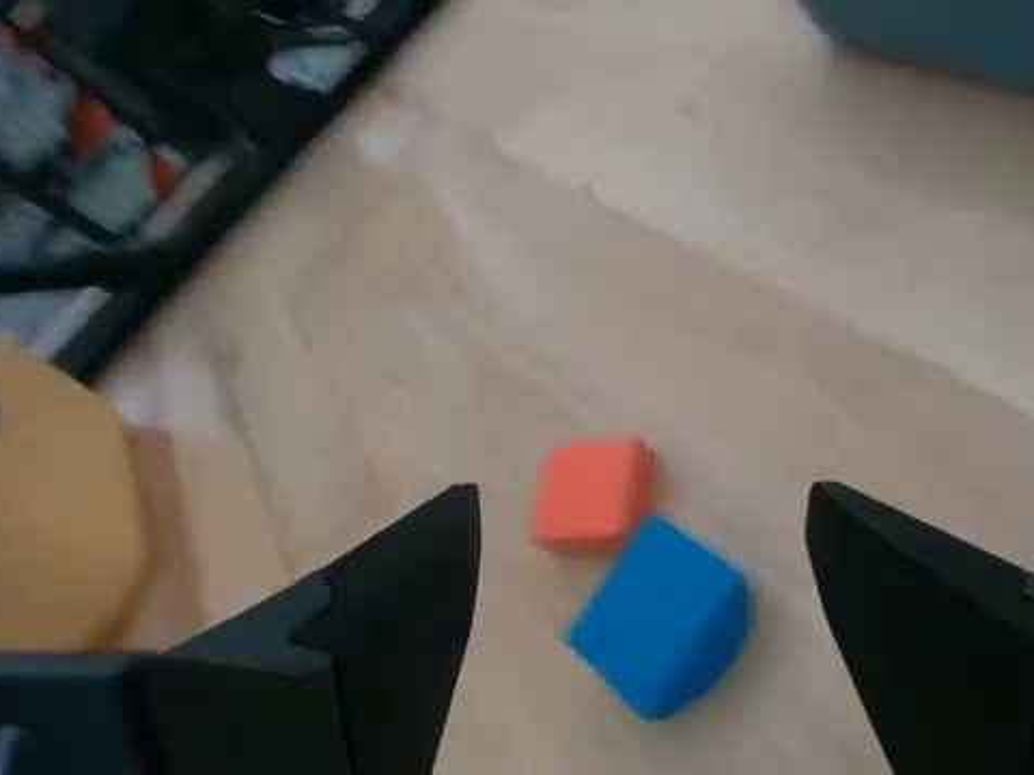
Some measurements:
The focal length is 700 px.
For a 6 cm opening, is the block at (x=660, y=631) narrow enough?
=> yep
